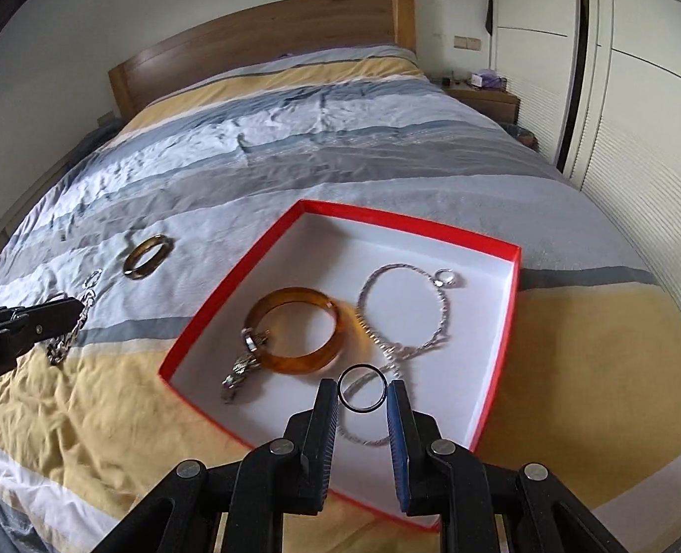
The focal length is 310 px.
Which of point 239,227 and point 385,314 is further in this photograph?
point 239,227

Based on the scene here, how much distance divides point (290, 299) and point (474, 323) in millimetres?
146

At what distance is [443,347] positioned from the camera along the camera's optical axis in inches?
7.96

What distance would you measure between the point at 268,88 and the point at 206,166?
0.82 meters

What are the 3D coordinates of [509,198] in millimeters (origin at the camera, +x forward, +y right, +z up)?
(321, 200, 99)

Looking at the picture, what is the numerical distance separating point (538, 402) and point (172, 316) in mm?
311

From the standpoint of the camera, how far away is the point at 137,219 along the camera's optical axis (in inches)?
16.76

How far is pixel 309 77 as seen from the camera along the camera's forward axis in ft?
3.66

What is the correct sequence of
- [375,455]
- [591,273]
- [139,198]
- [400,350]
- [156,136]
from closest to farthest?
[375,455] → [400,350] → [591,273] → [139,198] → [156,136]

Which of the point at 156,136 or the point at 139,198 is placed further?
the point at 156,136

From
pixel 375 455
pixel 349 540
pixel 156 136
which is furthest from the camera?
pixel 156 136

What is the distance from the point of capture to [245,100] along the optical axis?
1006mm

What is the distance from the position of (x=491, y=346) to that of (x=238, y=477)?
190 millimetres

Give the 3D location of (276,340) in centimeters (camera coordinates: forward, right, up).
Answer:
(22.7, -4.9, -4.8)

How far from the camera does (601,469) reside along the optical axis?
0.11 m

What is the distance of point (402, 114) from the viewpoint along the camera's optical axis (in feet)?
2.02

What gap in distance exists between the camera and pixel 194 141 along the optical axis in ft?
2.36

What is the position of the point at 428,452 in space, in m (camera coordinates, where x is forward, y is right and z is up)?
(0.070, 0.023, -0.047)

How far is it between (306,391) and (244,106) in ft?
3.40

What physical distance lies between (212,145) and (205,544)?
75.0 centimetres

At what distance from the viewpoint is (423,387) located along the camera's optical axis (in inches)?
7.30

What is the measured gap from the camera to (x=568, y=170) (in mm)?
1022

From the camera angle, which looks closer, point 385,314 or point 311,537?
point 311,537
